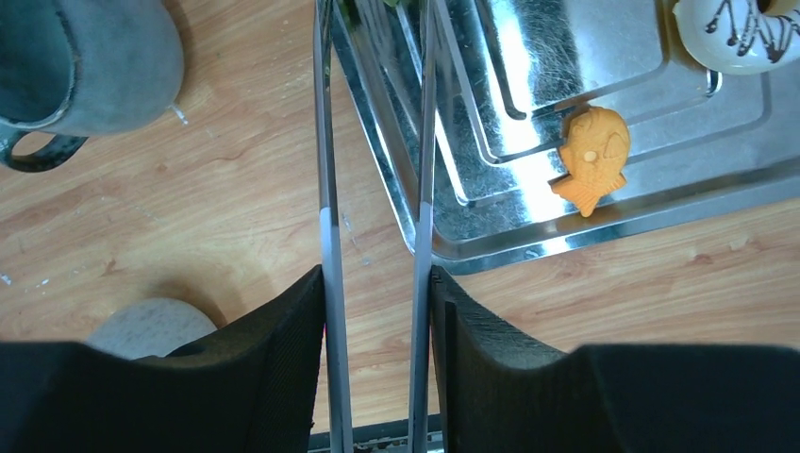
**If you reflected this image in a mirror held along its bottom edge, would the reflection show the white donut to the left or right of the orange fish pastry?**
right

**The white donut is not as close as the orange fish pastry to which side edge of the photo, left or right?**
left

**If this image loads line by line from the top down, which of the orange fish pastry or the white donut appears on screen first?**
the white donut

